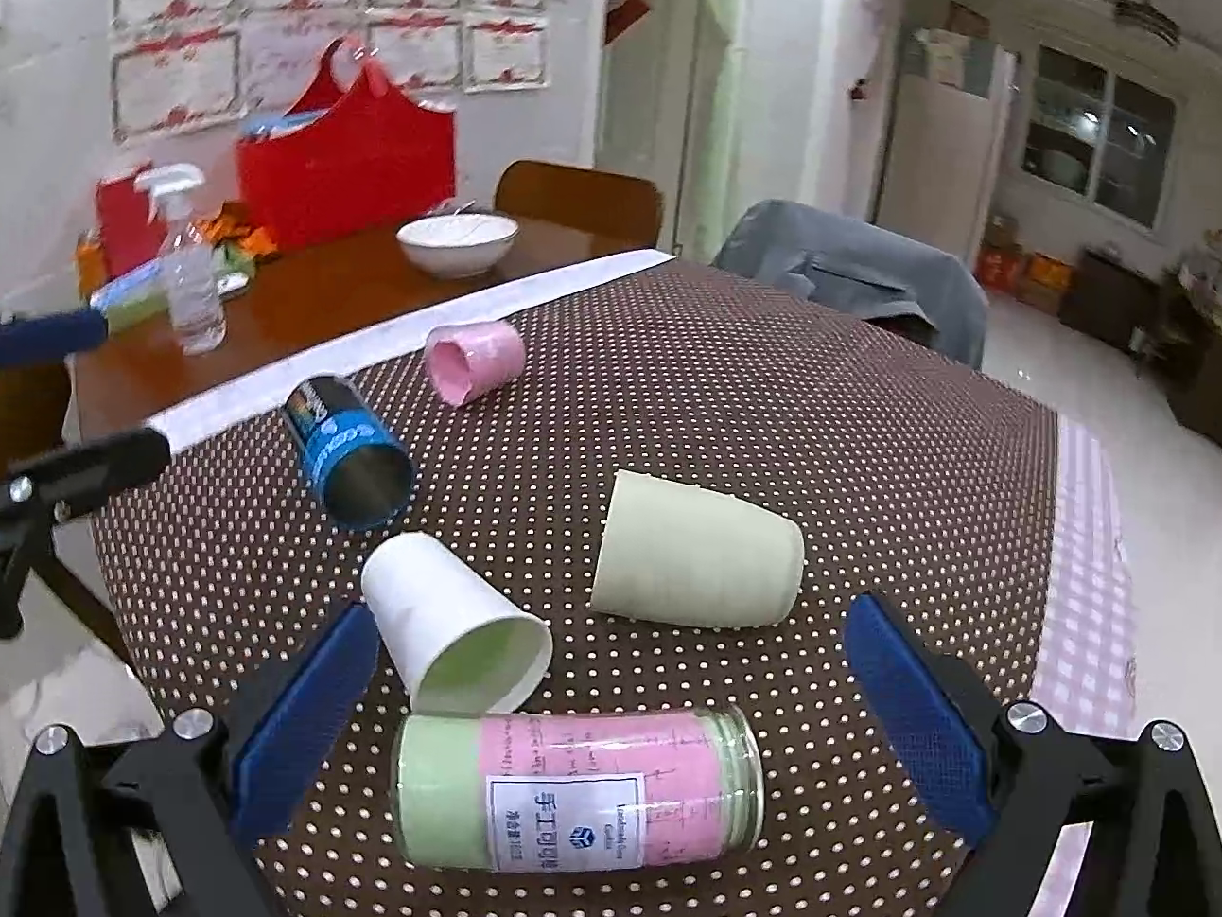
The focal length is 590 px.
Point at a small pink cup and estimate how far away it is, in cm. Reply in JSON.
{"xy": [467, 361], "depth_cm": 48.0}
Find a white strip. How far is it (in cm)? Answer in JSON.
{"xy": [263, 391], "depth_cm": 48.2}
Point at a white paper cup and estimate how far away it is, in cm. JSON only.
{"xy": [457, 621], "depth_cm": 22.7}
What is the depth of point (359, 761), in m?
0.228
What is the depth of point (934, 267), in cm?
84.9
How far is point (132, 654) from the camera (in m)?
0.241
